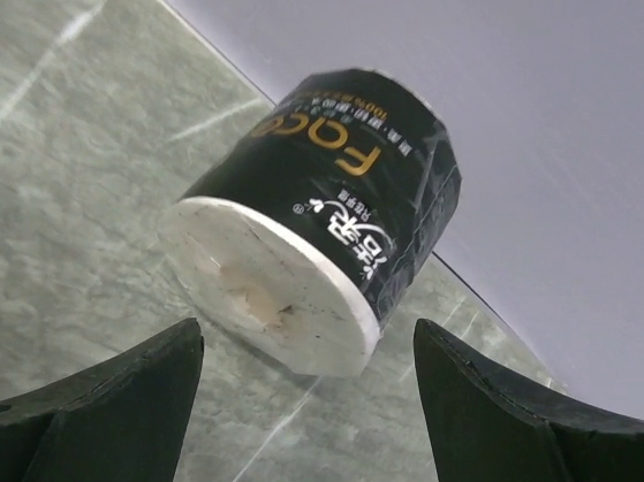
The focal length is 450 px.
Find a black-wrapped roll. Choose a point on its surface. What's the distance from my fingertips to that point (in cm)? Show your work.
Where the fingertips would meet: pixel (305, 329), depth ≈ 14.9 cm
Black-wrapped roll: pixel (298, 242), depth ≈ 14.5 cm
Ahead = object depth - fingertip depth = 14.5 - 14.9 = -0.4 cm
Right of the fingertips ≈ -0.2 cm
Down from the fingertips ≈ -2.9 cm
Total distance = sqrt(ahead^2 + right^2 + down^2) = sqrt((-0.4)^2 + (-0.2)^2 + (-2.9)^2) = 2.9 cm
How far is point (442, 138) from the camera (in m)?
0.19
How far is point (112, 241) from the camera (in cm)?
20.4
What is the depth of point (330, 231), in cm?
14.9
